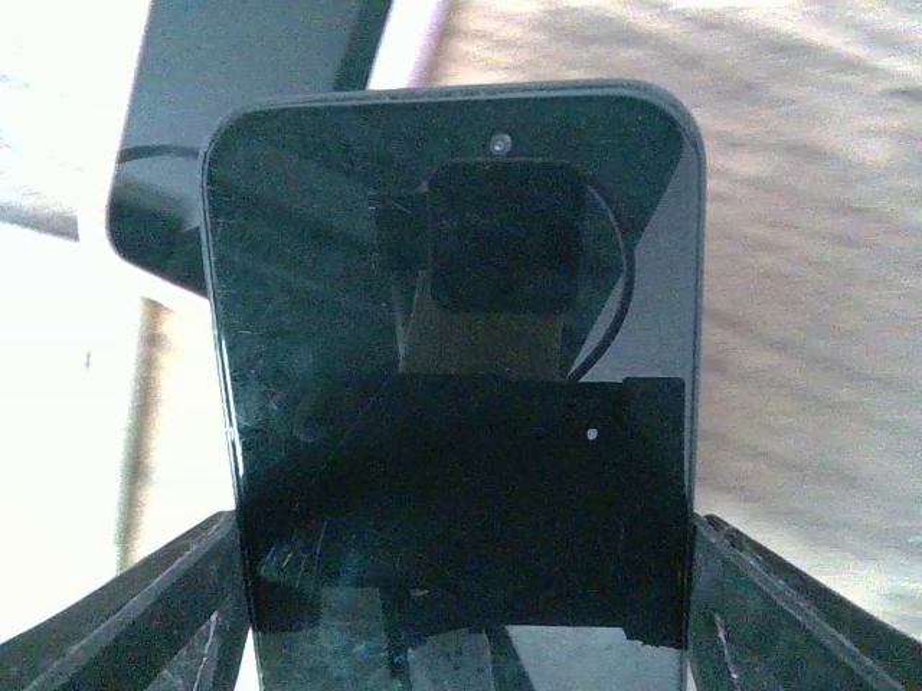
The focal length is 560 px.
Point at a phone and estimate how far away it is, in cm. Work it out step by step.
Location: (453, 272)
Edges: (224, 385), (696, 385)
Size in pixels = 696 - 224 = 472 px
True size: about 7.1 cm
Distance = focal length * true size / size in pixels = 560 * 7.1 / 472 = 8.4 cm
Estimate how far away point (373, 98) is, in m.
0.076
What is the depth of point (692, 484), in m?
0.086
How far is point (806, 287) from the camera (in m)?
0.114
